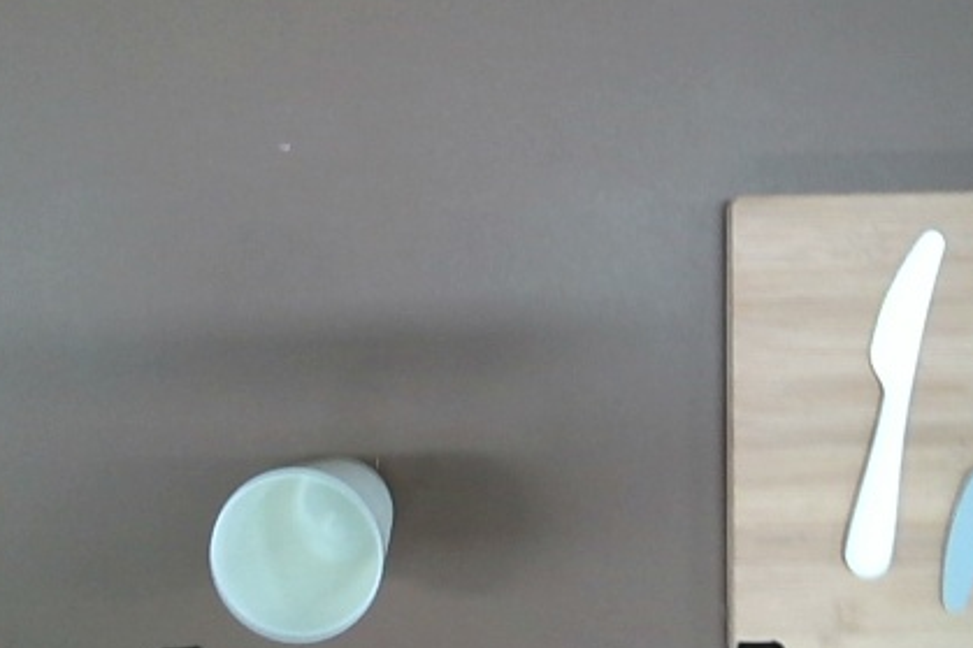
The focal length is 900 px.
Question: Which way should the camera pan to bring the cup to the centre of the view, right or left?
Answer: Left.

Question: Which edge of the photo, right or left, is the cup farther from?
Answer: Right.

